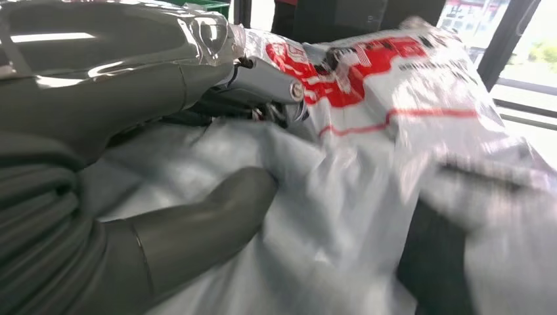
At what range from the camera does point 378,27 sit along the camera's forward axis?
11.53 inches
